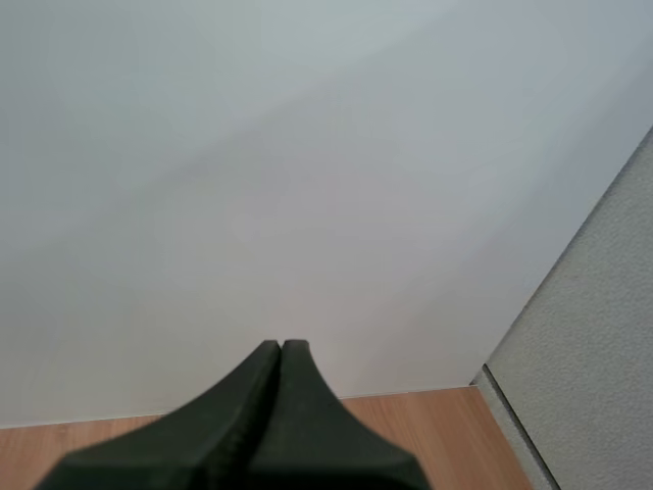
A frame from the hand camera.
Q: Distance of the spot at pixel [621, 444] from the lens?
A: It's about 38.5 centimetres away.
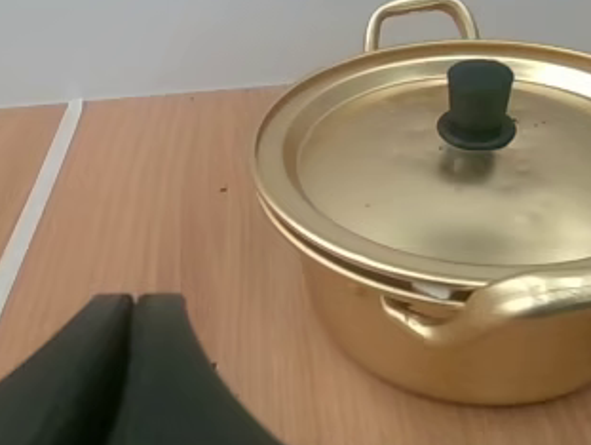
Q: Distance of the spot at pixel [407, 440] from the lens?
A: It's about 26.8 centimetres away.
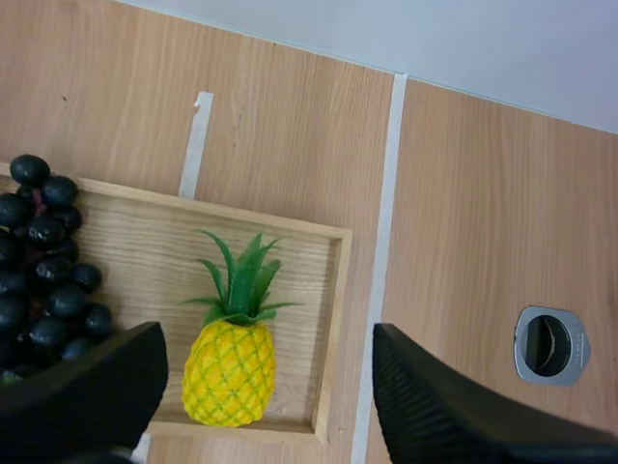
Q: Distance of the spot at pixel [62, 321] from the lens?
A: It's about 21.9 centimetres away.
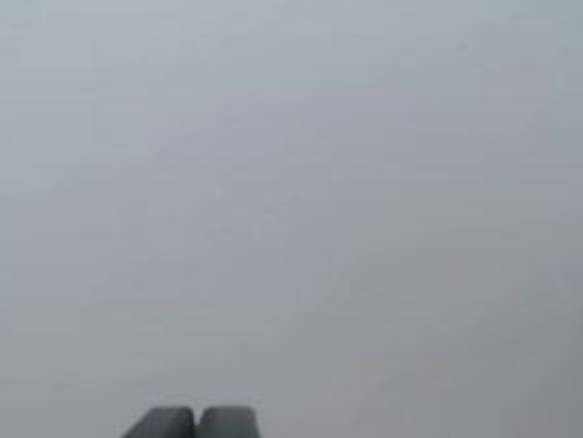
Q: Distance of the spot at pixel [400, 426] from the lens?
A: It's about 54.2 centimetres away.
